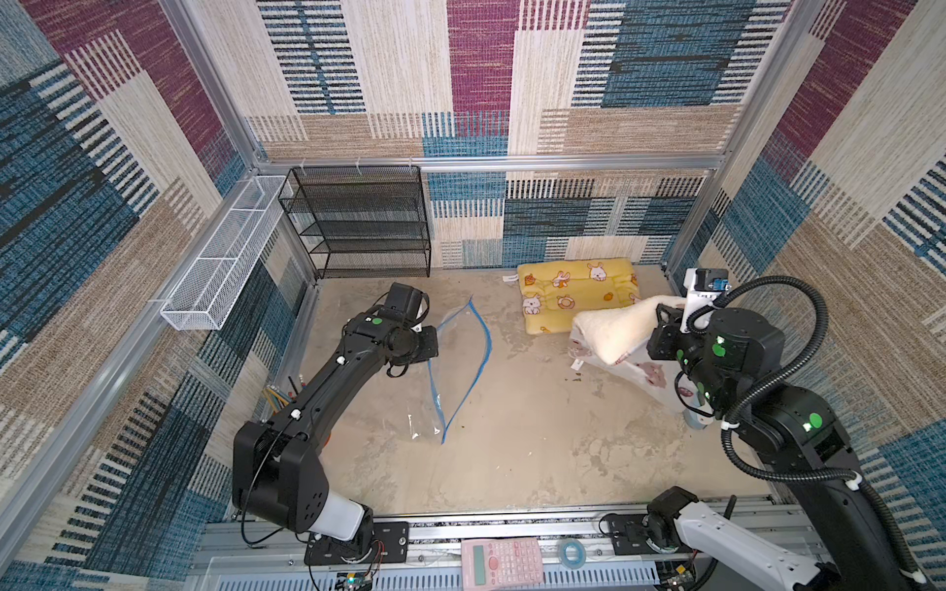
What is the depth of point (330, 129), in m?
0.89
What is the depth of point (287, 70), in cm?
79.1
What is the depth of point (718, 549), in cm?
57.1
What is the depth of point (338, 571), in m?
0.72
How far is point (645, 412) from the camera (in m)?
0.92
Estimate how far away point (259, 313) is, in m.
0.98
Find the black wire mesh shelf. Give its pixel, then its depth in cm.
(354, 222), 110.8 cm
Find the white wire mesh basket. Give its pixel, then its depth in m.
(207, 295), 0.718 m
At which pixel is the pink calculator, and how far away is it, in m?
(486, 563), 0.715 m
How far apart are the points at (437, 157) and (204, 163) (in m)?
0.51
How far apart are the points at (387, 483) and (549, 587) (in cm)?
38.3
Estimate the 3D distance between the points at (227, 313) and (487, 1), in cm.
75.8
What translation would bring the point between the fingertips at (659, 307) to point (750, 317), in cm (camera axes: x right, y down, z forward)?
0.5, 1.1, -20.0
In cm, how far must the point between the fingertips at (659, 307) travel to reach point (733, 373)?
21.2
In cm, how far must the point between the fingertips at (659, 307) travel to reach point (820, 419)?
26.7
